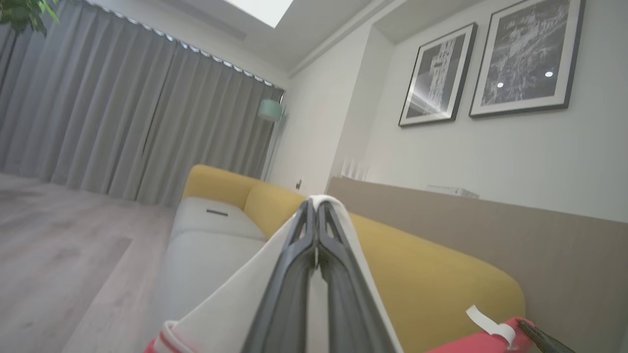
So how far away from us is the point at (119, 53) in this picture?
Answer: Roughly 272 centimeters
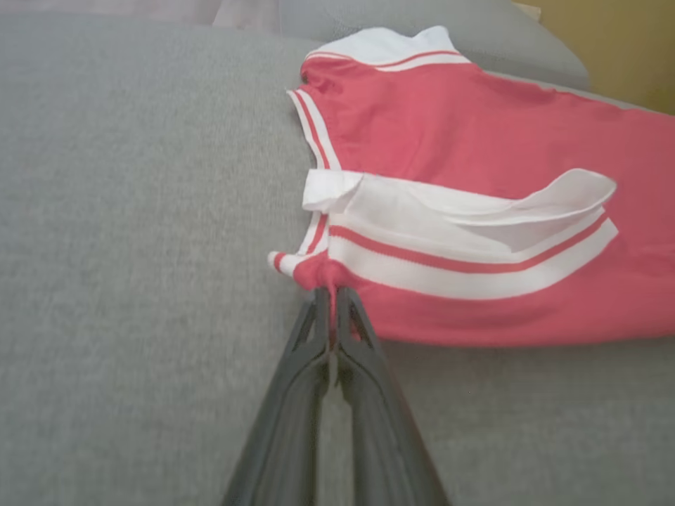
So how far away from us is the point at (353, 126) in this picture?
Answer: Roughly 22 centimeters
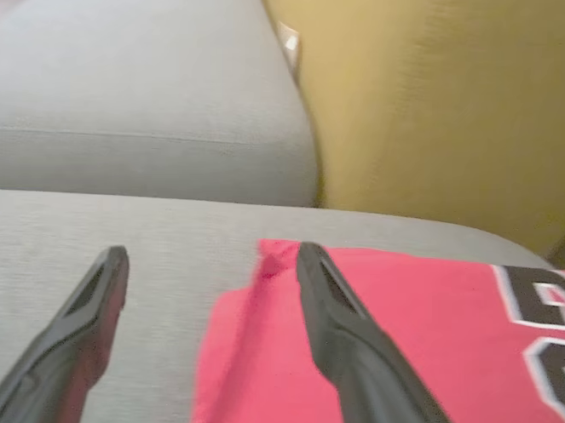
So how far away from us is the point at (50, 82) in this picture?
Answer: Roughly 50 centimeters
